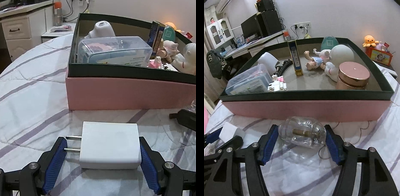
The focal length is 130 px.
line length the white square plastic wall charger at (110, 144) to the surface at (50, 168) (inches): 2.0
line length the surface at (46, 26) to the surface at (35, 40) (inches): 7.8
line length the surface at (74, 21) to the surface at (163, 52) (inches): 50.1
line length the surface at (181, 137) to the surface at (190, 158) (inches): 1.2
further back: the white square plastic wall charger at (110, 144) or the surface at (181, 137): surface at (181, 137)
